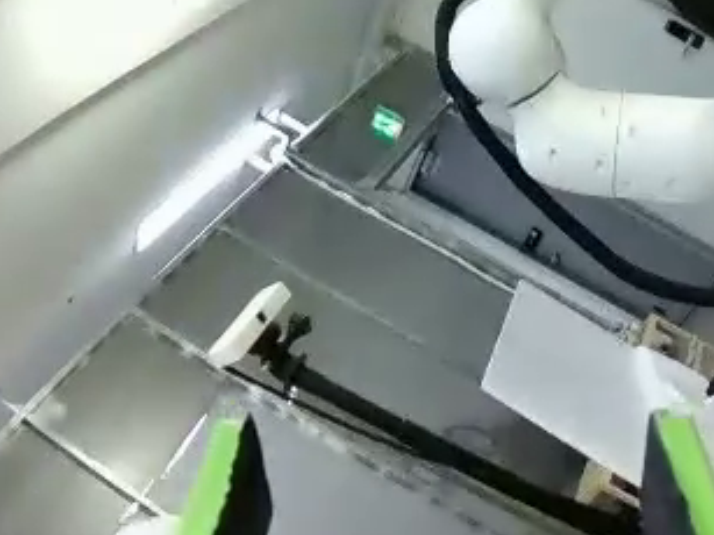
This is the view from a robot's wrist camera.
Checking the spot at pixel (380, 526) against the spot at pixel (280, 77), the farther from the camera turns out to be the spot at pixel (280, 77).
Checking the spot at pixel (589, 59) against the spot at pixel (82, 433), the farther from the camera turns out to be the spot at pixel (589, 59).
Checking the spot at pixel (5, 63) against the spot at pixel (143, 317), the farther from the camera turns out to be the spot at pixel (143, 317).
